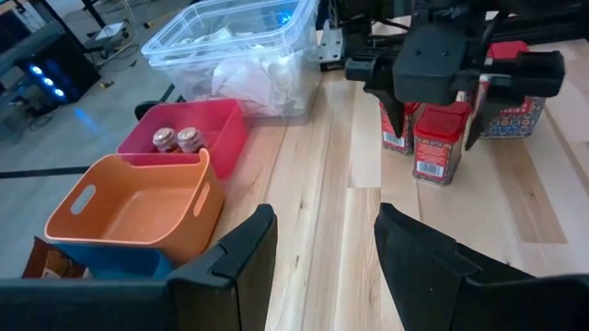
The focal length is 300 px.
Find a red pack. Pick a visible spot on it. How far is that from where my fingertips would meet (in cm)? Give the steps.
Where the fingertips would meet: at (324, 220), depth ≈ 11.0 cm
Red pack: at (440, 125), depth ≈ 32.6 cm
Forward = object depth - fingertip depth = 32.6 - 11.0 = 21.6 cm
Right of the fingertips ≈ 14.7 cm
Down from the fingertips ≈ -6.6 cm
Straight-line distance = √(forward² + right² + down²) = √(21.6² + 14.7² + (-6.6)²) = 26.9 cm
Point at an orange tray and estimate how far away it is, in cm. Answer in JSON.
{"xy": [132, 206], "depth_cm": 47.5}
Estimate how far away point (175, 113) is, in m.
0.555
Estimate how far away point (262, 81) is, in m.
0.465
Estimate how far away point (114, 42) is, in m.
3.737
